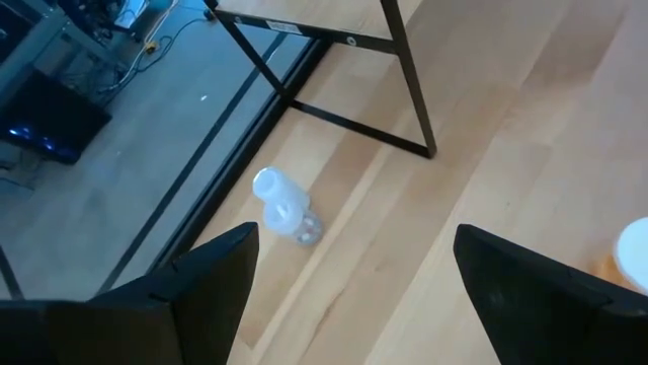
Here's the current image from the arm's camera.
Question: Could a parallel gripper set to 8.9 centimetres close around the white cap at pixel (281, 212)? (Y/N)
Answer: Y.

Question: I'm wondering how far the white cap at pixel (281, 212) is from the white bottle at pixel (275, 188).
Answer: 2.6 centimetres.

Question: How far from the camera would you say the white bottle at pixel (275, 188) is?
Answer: 30.3 centimetres.

